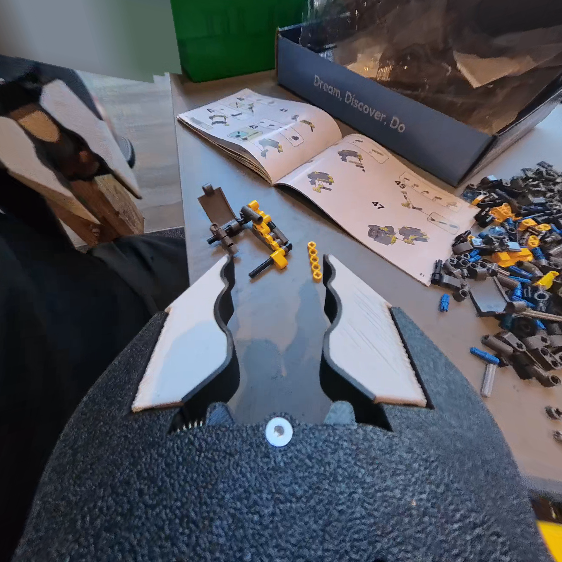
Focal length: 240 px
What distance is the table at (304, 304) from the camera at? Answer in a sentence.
The estimated depth of the table at (304, 304) from the camera is 19 cm.
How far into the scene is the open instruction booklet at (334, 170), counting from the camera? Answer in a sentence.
From the viewpoint of this photo, the open instruction booklet at (334, 170) is 25 cm away.
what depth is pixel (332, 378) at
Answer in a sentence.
The estimated depth of pixel (332, 378) from the camera is 7 cm.
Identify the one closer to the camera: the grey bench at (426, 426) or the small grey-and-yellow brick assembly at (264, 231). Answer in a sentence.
Of the grey bench at (426, 426) and the small grey-and-yellow brick assembly at (264, 231), the lower depth value goes to the grey bench.
